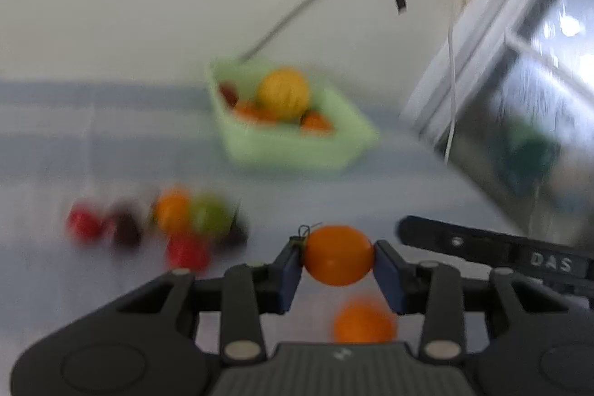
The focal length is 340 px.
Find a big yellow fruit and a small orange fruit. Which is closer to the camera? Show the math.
Big yellow fruit: at (284, 92), depth ~ 38.2 cm
Small orange fruit: at (336, 249), depth ~ 13.5 cm
Depths: 13.5 < 38.2
Closer: small orange fruit
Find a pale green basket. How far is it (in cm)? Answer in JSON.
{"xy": [288, 149], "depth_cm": 31.0}
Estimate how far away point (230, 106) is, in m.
0.376
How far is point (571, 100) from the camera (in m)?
0.505
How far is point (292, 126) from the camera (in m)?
0.406
